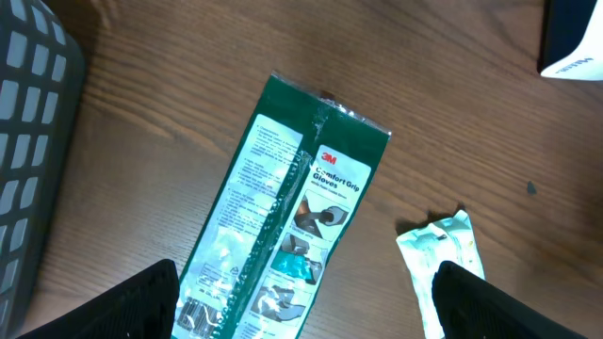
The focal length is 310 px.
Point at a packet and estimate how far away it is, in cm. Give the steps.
Location: (300, 173)
Endpoints: (215, 202), (330, 254)
Apparent size = √((330 - 215)² + (254 - 202)²) = 126 px
True size ≈ 12.8 cm
Distance = focal length · true size / apparent size = 310 · 12.8 / 126 = 31.5 cm
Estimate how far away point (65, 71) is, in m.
0.263
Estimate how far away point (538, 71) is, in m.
0.334
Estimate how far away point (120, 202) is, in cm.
30.9
